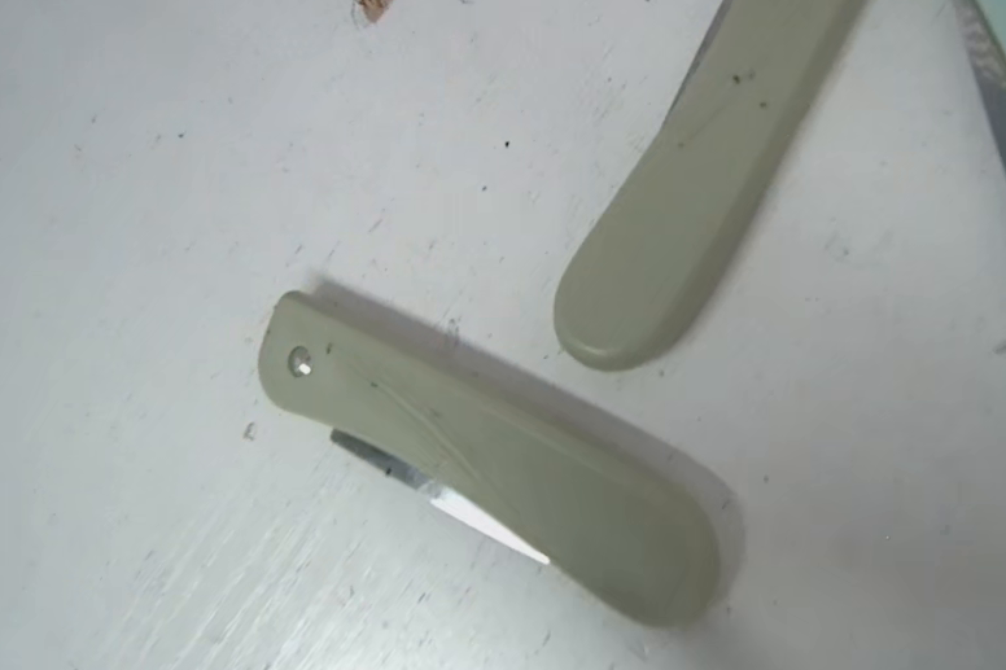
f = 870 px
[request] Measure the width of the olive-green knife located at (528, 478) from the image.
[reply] 2.3 cm
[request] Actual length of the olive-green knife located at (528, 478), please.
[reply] 9.8 cm
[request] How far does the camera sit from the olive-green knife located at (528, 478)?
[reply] 15.7 cm
